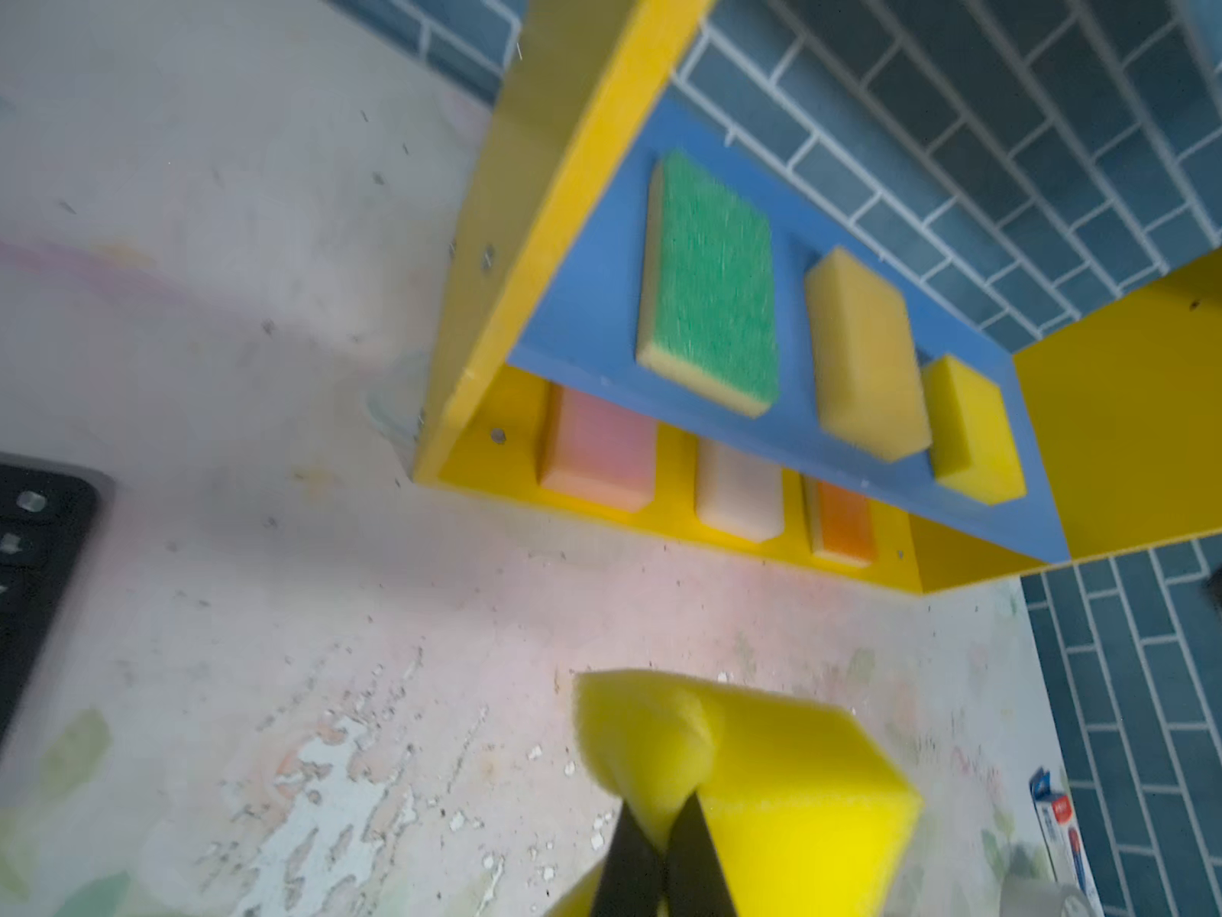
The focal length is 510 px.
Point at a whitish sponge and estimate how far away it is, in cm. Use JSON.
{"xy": [738, 487], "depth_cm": 39.3}
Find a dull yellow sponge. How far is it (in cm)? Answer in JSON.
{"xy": [864, 349], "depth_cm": 29.0}
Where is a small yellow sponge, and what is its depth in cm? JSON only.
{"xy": [971, 429], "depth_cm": 33.9}
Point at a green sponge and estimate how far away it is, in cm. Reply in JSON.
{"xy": [708, 277], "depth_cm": 24.1}
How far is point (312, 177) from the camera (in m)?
0.322
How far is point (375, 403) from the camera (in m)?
0.301
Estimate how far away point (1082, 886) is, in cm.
55.7
